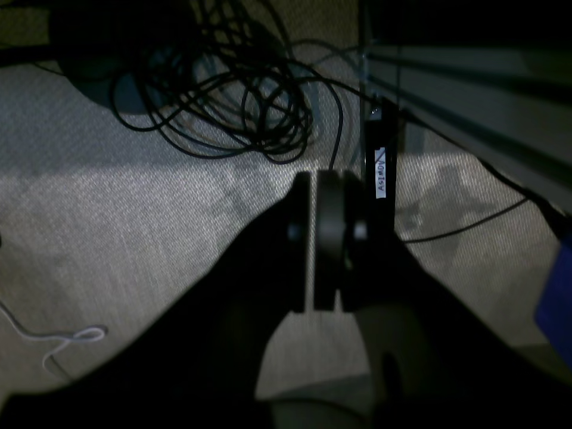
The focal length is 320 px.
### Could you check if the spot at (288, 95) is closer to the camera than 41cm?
No.

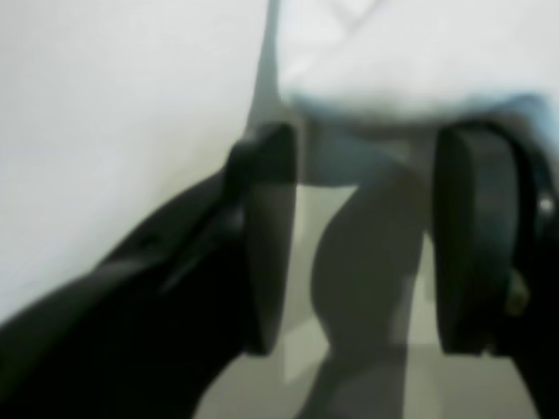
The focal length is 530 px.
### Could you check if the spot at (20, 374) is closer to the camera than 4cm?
No.

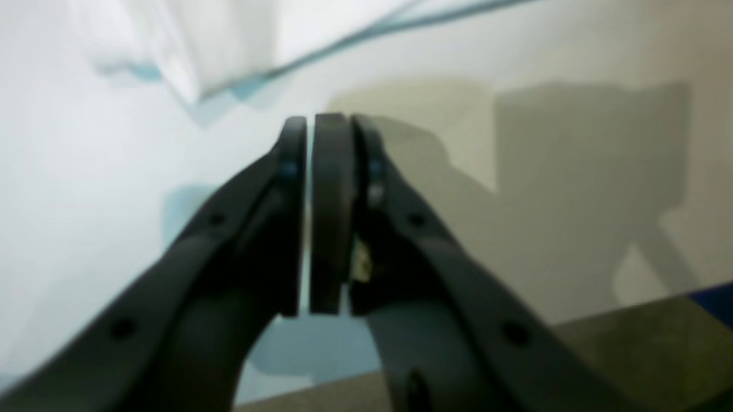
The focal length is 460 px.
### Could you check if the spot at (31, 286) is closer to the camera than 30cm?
Yes.

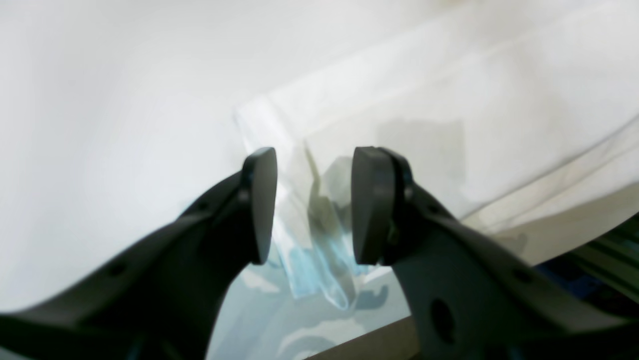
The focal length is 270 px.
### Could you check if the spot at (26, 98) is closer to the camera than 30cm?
Yes.

